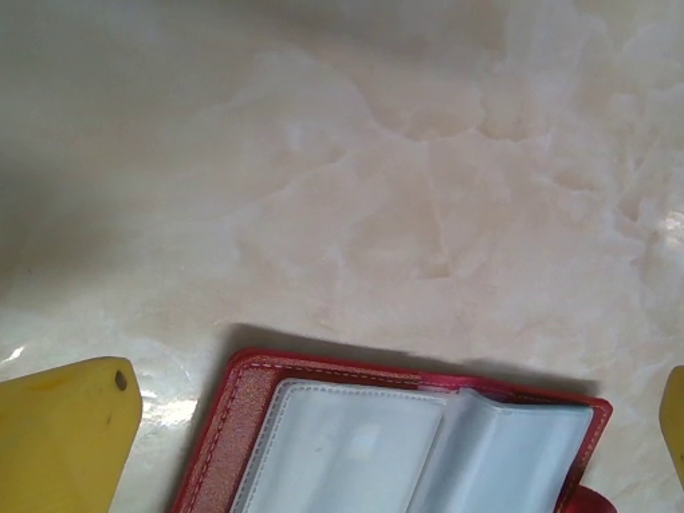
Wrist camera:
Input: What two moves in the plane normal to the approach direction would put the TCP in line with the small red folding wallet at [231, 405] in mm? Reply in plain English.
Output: To aim the arm at the small red folding wallet at [231, 405], jog it 42 mm left and 33 mm down.
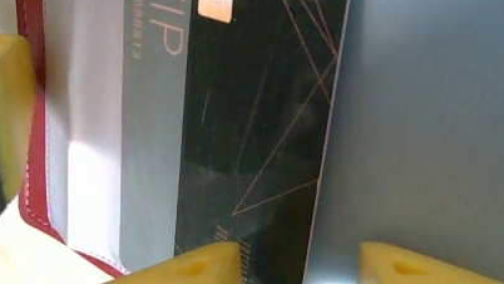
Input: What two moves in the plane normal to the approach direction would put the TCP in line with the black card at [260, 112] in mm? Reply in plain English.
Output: To aim the arm at the black card at [260, 112], jog it 8 mm left and 26 mm up.
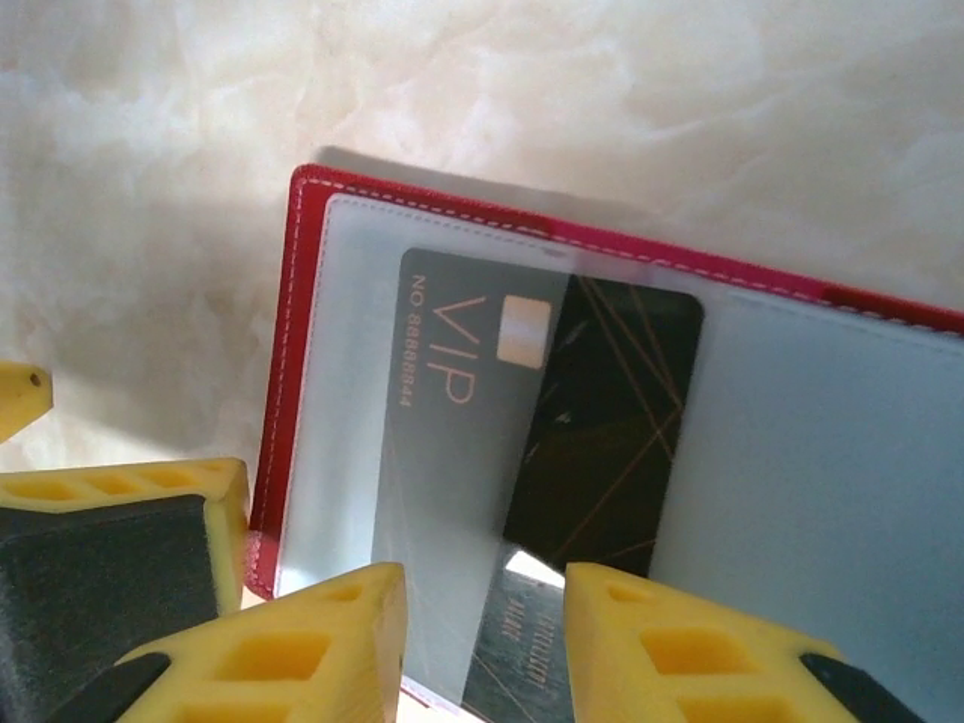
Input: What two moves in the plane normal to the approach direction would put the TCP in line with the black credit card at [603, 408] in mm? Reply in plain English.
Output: To aim the arm at the black credit card at [603, 408], jog it 20 mm right and 23 mm up.
